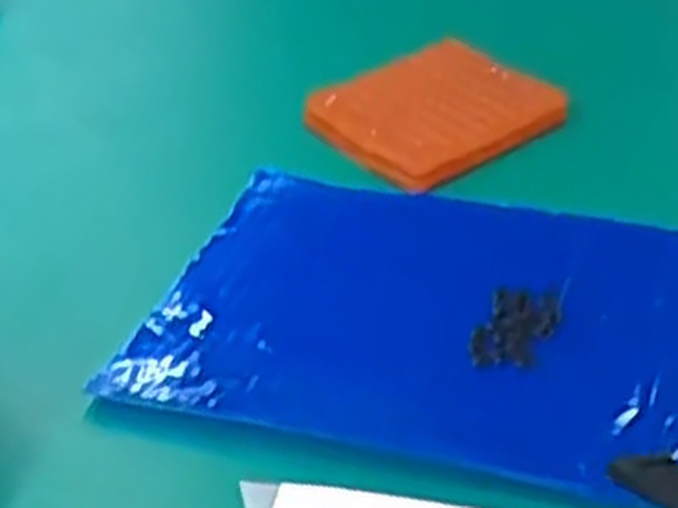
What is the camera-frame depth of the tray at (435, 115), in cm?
52.3
